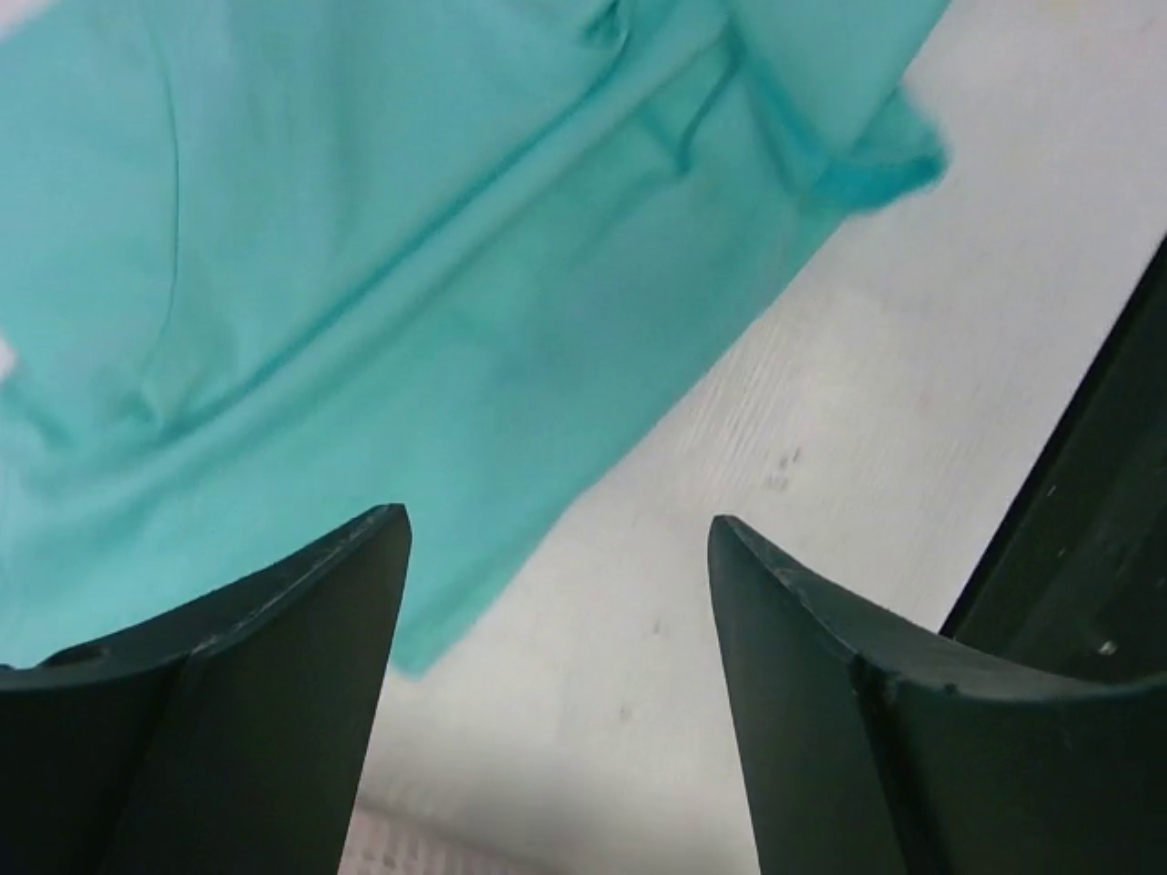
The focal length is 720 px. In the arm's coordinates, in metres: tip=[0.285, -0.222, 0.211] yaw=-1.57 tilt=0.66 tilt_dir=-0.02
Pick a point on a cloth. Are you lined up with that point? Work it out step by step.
Cloth: at (341, 256)
Spot straight below the gripper: (568, 389)
Offset right in the picture ≈ -0.103 m
Offset up in the picture ≈ 0.061 m
Picture right, in the arm's axes = (cos(yaw), sin(yaw)) = (cos(-1.57), sin(-1.57)) = (0.001, -1.000)
Picture up, in the arm's axes = (-sin(yaw), cos(yaw)) = (1.000, 0.001)
Move = offset right × picture right + offset up × picture up = -0.103 × (0.001, -1.000) + 0.061 × (1.000, 0.001) = (0.061, 0.103) m
Target = tip + move = (0.285, -0.222) + (0.061, 0.103) = (0.346, -0.119) m
Length of the move = √(0.061² + 0.103²) = 0.120 m
Lined up (within 0.02 m)? 0.120 ≥ 0.02, so no
